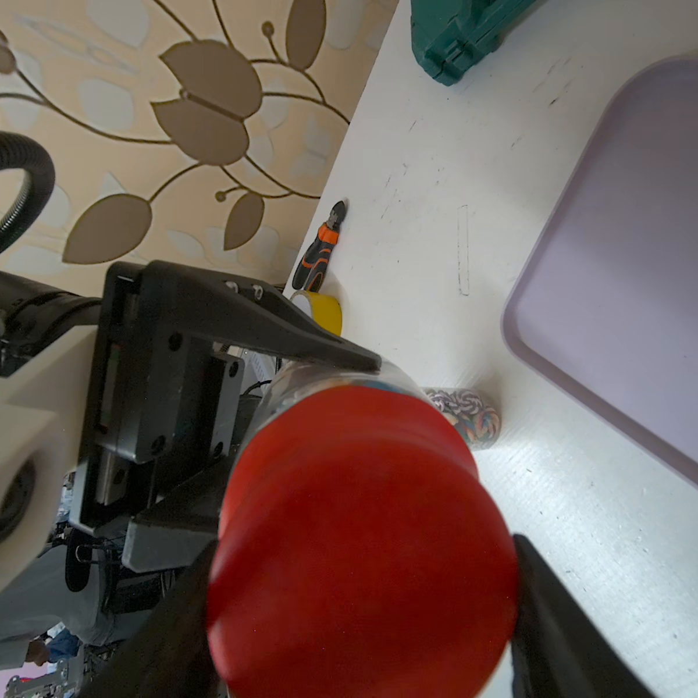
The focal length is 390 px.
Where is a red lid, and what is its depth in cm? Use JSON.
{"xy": [365, 580], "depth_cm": 7.6}
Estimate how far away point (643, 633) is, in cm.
25.8
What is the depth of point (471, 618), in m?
0.08
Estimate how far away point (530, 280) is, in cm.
33.2
